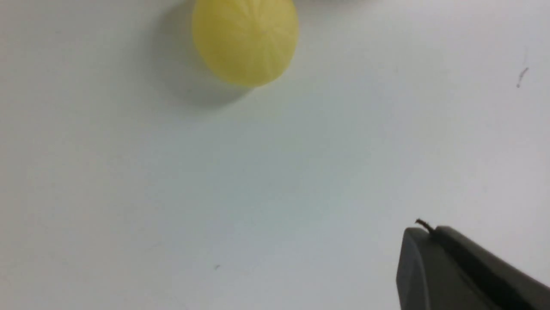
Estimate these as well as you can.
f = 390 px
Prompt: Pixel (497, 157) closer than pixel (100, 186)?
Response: no

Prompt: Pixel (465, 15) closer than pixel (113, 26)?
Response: no

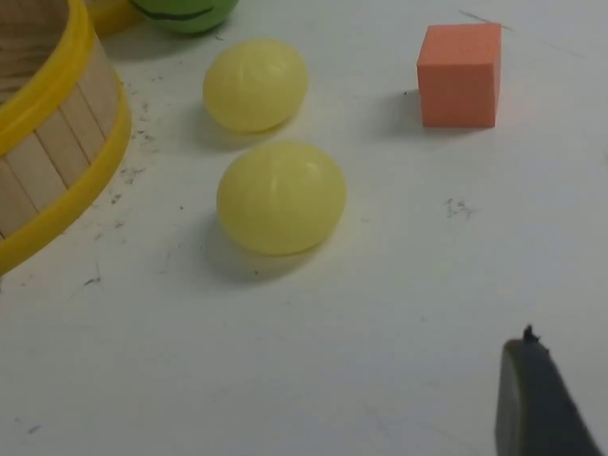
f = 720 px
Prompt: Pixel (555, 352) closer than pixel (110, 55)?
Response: yes

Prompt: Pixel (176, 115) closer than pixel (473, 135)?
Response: no

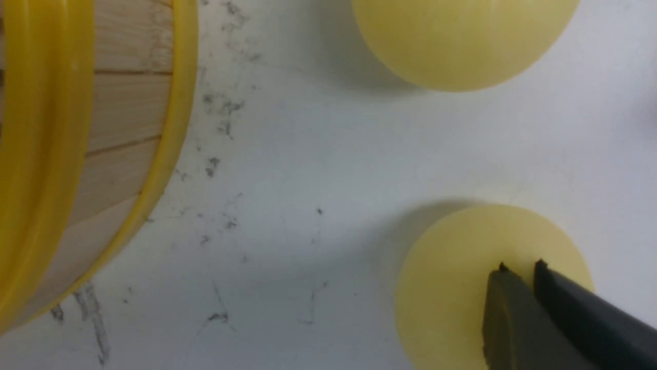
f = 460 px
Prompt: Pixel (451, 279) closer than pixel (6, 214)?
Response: no

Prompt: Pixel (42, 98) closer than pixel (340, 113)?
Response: yes

